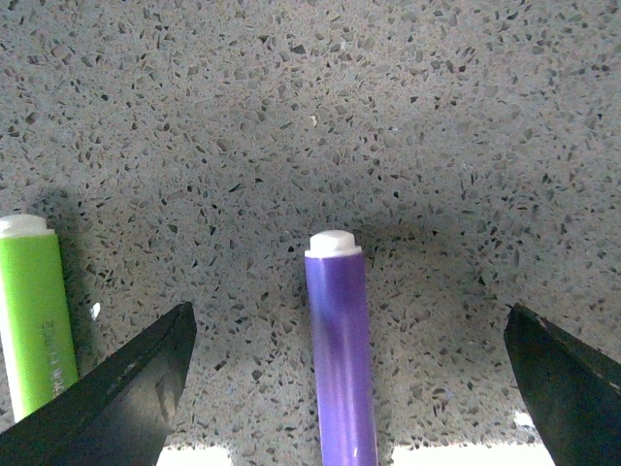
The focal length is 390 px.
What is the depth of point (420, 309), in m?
0.112
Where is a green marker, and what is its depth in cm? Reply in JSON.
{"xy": [35, 330], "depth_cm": 10.4}
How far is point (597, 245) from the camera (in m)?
0.110
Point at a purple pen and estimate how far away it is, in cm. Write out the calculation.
Position in the image: (335, 261)
Opposite edges: (314, 350), (369, 347)
Size in the image = √((369 − 314)² + (350 − 347)²) = 55 px
Physical size ≈ 1.5 cm
Distance from the camera = focal length × physical size ÷ size in the image = 390 × 1.5 ÷ 55 = 10.6 cm
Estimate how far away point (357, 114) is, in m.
0.110
